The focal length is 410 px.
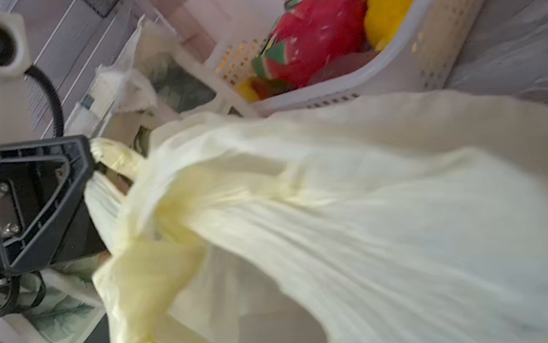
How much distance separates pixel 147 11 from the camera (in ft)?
2.616

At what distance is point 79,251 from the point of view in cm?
20.6

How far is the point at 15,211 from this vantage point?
0.188 meters

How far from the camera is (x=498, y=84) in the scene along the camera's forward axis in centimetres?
42.4

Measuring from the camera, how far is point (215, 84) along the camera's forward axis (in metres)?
0.394

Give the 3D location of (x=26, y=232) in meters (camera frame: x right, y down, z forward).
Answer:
(-0.120, 0.026, 0.178)

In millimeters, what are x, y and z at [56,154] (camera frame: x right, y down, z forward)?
(-98, -9, 173)

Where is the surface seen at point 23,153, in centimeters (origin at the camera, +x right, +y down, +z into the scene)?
(-12.2, -1.1, 18.2)

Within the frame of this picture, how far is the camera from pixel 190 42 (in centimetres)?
87.3

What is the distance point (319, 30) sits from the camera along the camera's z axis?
0.505 m

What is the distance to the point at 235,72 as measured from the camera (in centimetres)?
66.2

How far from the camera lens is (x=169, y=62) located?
1.208 ft
